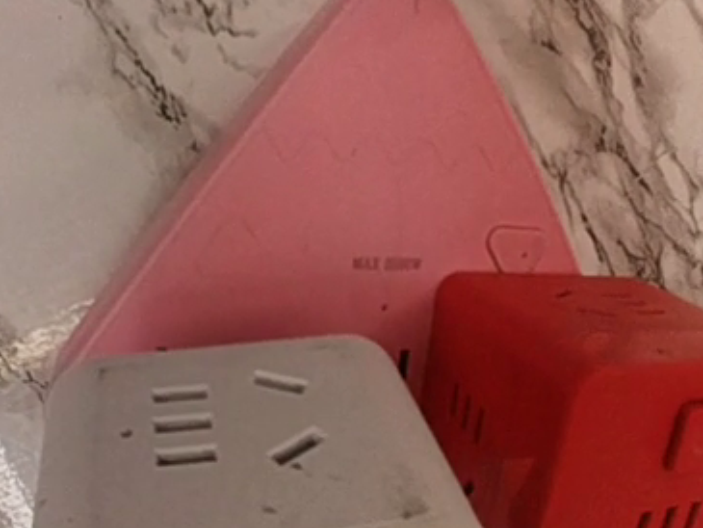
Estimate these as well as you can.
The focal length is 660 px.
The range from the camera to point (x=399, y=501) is 7.6 centimetres.
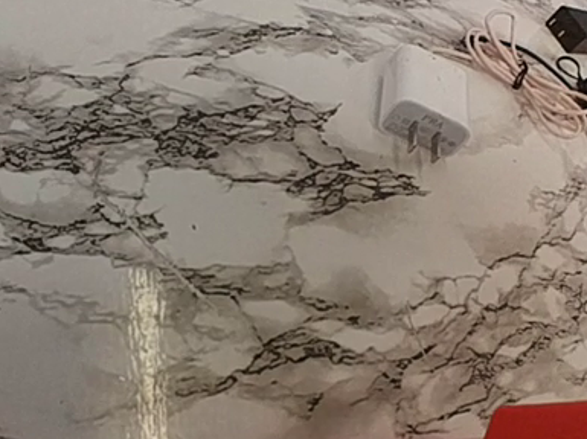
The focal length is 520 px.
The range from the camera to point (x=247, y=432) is 15.9 centimetres.
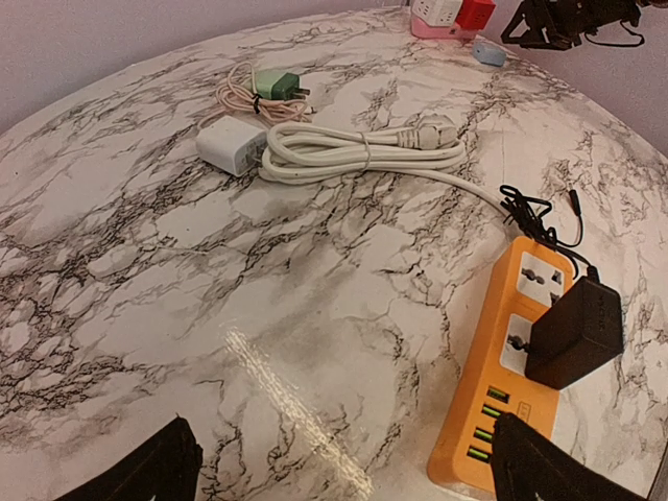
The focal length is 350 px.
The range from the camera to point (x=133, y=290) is 19.7 centimetres.
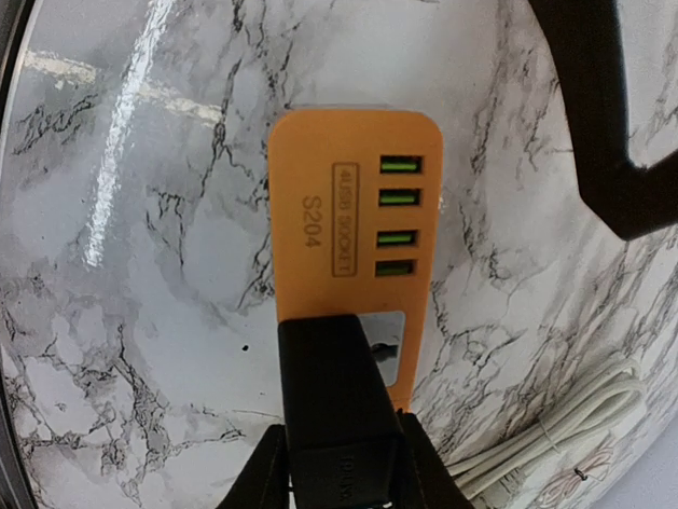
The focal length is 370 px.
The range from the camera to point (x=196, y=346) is 14.5 centimetres.
